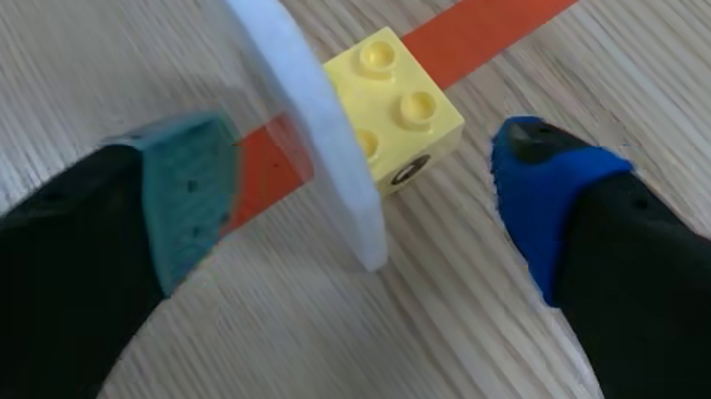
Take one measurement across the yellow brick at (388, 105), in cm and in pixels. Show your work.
Physical span ≈ 3.4 cm
Opposite edges: (349, 47), (428, 165)
Span in pixels = √((428 - 349)² + (165 - 47)²) = 142 px
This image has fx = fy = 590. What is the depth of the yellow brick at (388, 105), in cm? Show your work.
Distance from the camera = focal length × physical span / span in pixels = 590 × 3.4 / 142 = 14.1 cm
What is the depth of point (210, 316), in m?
0.14
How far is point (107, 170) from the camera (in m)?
0.10
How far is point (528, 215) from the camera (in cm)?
11.6
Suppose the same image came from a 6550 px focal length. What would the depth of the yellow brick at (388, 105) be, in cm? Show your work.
Distance from the camera = focal length × physical span / span in pixels = 6550 × 3.4 / 142 = 156.8 cm
